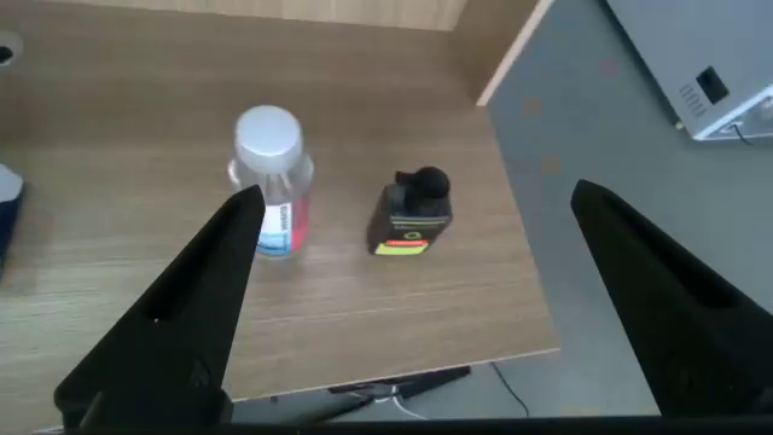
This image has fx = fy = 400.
**Question:** What's the minimum gripper opening that fits around the pump bottle seen at (x=412, y=218)?
Options: 7.6 centimeters | 4.5 centimeters
**Answer:** 7.6 centimeters

